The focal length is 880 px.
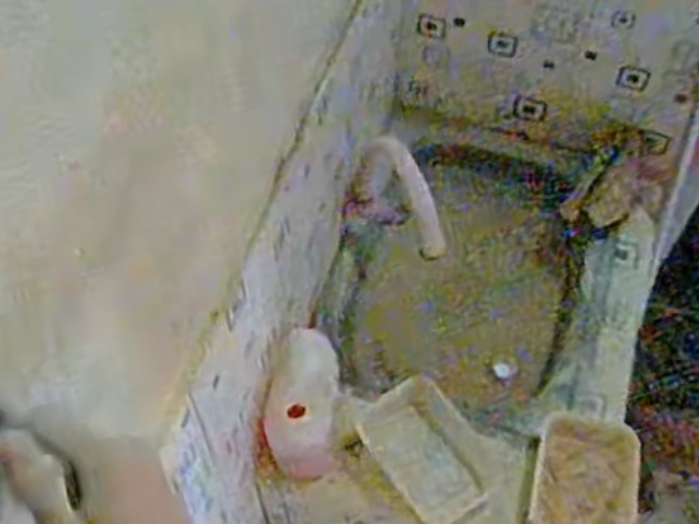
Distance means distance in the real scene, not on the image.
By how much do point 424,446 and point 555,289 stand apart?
28.9 centimetres

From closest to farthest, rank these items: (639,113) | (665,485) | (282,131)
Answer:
1. (282,131)
2. (665,485)
3. (639,113)

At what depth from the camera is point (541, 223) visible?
1223 millimetres

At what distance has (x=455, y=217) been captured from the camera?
128.4 cm

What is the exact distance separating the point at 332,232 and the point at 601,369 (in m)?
0.40

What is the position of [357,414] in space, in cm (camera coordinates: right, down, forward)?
(1.0, 19.0, 109.5)

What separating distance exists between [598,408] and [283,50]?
60.7cm

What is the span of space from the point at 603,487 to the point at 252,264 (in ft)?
1.76

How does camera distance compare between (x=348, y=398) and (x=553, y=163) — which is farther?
(x=553, y=163)

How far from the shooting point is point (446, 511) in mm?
1094

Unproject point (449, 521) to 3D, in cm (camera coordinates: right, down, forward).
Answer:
(12.4, 32.2, 109.1)

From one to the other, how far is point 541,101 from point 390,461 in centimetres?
53.7

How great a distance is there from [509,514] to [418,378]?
0.20m

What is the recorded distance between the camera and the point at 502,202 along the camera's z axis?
4.113ft

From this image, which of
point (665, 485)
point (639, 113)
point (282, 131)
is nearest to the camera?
point (282, 131)

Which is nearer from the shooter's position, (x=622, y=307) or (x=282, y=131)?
(x=282, y=131)

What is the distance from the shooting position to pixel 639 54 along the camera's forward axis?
1.14 meters

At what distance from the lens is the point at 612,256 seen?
121.0 cm

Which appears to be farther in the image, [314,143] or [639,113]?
[639,113]

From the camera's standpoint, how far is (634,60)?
3.787ft

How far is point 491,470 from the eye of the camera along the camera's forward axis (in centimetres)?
109.1

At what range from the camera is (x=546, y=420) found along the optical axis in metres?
1.10

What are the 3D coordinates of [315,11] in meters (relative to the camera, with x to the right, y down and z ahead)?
(-0.033, -0.244, 0.859)
